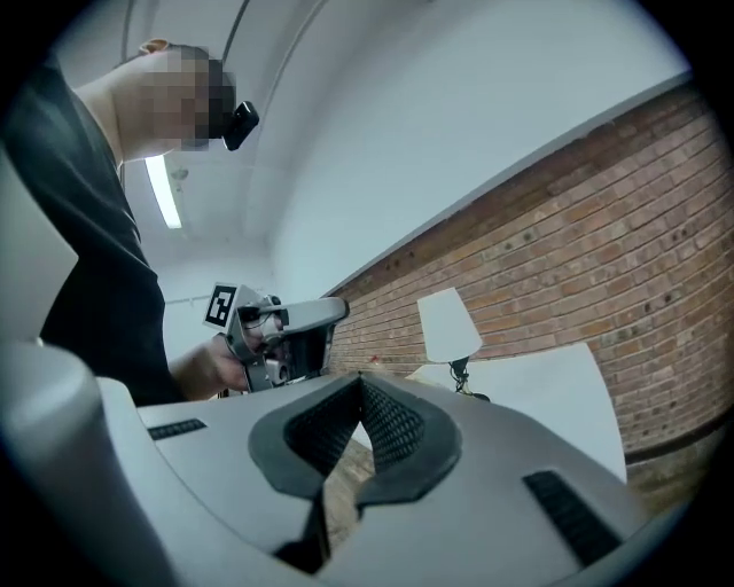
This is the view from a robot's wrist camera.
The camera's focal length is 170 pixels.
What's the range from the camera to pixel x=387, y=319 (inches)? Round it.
45 in
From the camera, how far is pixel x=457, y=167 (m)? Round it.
0.55 m
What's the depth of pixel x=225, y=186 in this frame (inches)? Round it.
66 in
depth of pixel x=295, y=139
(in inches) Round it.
57 in
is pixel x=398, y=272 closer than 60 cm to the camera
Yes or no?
no
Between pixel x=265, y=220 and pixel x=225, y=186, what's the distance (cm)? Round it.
94 cm
